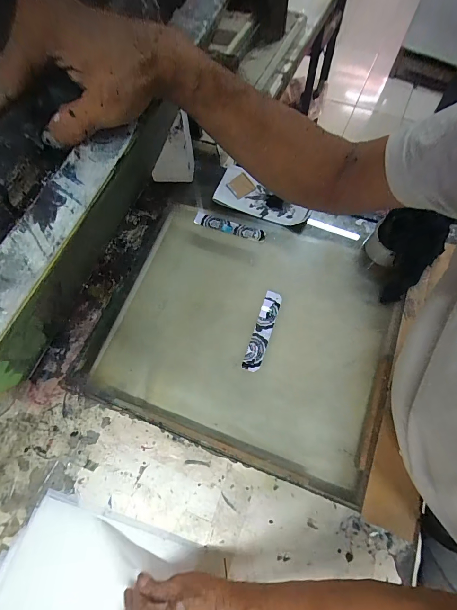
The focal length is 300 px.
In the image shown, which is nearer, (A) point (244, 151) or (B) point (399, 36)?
(A) point (244, 151)

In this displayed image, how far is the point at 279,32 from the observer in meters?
0.935

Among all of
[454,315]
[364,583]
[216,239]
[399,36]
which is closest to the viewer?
[454,315]

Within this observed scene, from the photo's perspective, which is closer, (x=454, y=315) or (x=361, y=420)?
(x=454, y=315)

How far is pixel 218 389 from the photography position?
1.851 ft

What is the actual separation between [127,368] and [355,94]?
7.009 ft

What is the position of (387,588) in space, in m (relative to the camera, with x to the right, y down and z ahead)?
(0.164, 0.292, 0.311)

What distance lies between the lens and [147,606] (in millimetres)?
377

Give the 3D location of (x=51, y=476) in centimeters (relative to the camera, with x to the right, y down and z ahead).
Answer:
(-28.3, 27.4, 48.1)

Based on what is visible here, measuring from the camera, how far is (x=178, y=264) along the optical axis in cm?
64.2

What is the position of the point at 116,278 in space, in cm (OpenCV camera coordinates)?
(-22.6, -5.4, 60.8)

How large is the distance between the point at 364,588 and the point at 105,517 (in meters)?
0.361

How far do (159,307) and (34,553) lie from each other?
42.2 centimetres

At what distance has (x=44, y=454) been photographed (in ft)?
1.620

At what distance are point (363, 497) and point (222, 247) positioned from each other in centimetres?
51.4

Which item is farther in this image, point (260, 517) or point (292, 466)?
point (292, 466)

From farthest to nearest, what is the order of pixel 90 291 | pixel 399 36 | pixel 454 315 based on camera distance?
pixel 399 36, pixel 90 291, pixel 454 315

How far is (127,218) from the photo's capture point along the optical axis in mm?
647

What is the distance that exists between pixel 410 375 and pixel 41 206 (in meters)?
0.430

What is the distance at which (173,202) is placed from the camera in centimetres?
69.1

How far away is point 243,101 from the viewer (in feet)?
0.852

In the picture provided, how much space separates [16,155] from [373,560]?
2.069ft

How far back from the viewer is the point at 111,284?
1.979 feet
